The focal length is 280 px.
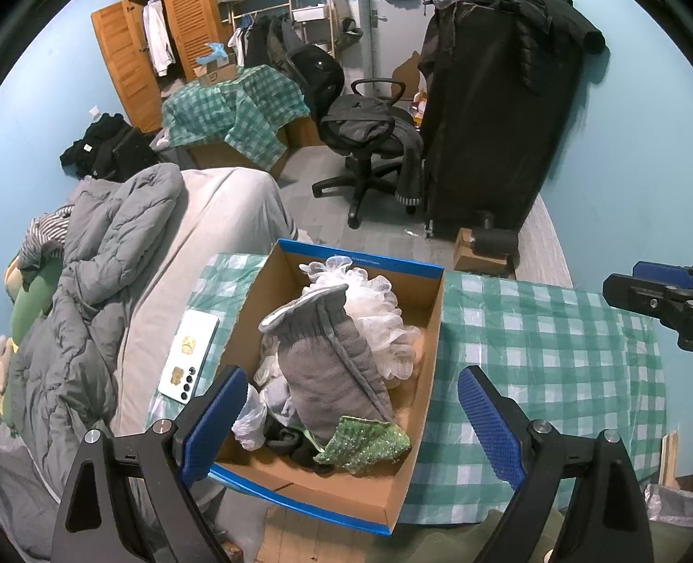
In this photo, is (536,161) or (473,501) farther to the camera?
(536,161)

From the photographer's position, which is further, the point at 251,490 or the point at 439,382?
the point at 439,382

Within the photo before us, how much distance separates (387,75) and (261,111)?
1.596 m

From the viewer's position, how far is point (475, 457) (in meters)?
0.296

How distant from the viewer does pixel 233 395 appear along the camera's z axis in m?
0.098

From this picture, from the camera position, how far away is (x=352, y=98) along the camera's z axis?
48.29 inches

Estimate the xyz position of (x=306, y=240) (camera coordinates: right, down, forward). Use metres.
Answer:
(-0.209, -0.215, 1.446)

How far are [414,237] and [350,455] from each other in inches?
50.16

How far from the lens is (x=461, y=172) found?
1002 millimetres

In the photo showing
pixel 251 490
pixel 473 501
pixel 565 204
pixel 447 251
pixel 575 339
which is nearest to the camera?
pixel 251 490

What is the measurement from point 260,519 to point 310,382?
1.018 metres

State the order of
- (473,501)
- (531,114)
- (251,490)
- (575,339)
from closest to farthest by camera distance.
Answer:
(251,490), (473,501), (575,339), (531,114)

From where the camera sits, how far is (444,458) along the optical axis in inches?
11.93

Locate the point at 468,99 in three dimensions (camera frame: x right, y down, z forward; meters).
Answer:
(0.402, -0.611, 0.732)

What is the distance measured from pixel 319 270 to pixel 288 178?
5.301ft

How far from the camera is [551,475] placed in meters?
0.045

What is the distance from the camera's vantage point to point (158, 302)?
777 millimetres

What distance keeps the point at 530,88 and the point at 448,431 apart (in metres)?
0.978

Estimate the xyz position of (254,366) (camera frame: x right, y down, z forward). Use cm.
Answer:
(-12.6, 11.5, 35.9)

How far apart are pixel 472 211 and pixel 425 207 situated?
0.830 ft

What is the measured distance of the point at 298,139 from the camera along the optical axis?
6.367ft

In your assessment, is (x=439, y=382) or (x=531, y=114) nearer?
(x=439, y=382)

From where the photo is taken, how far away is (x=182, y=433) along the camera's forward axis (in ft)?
0.217
